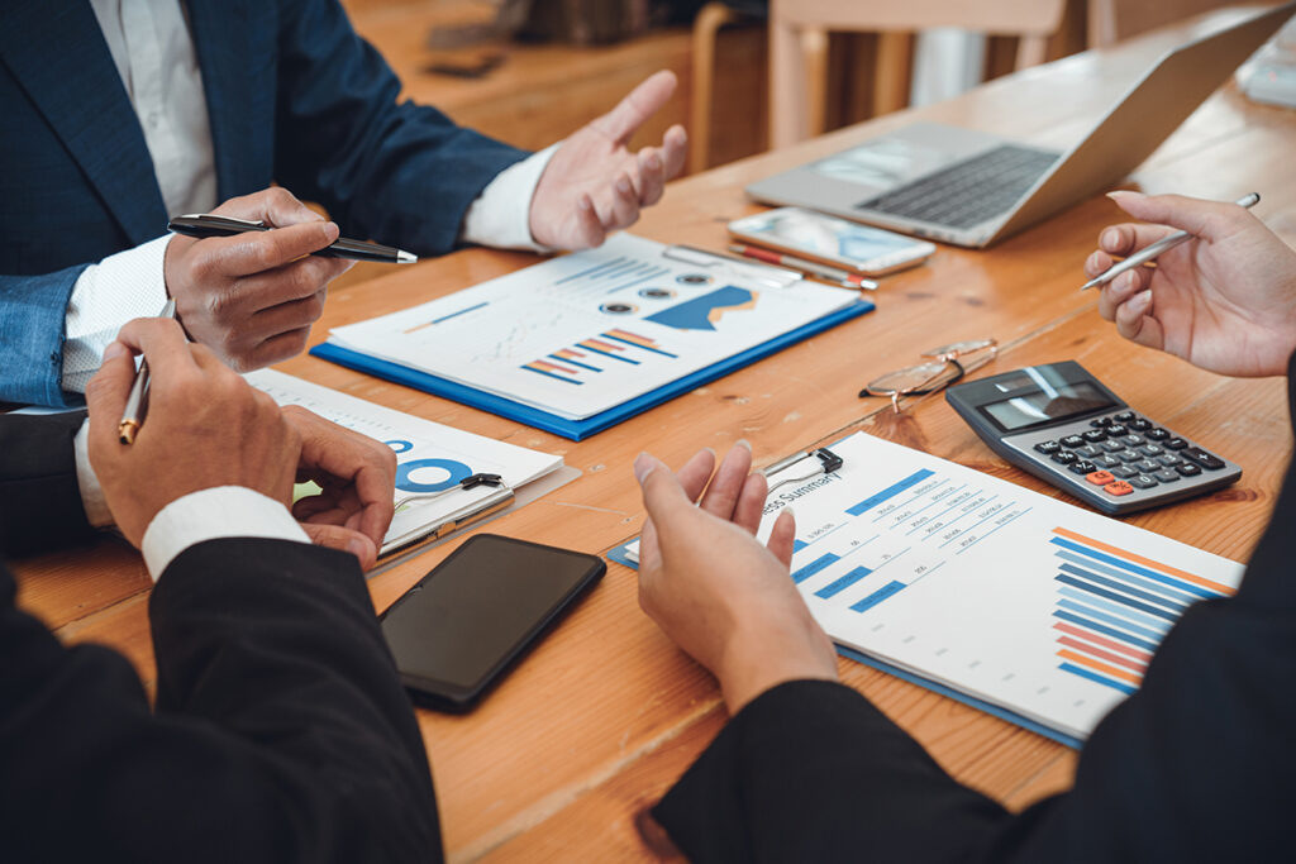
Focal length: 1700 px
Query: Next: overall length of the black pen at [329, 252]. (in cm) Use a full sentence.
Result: Tip to tip, the black pen at [329, 252] measures about 14.2cm.
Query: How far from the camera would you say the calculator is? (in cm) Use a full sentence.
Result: The distance between the camera and the calculator comes out to 91.8cm.
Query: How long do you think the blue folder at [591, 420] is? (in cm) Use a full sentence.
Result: The true length of the blue folder at [591, 420], not its pixel size, is 33.8cm.
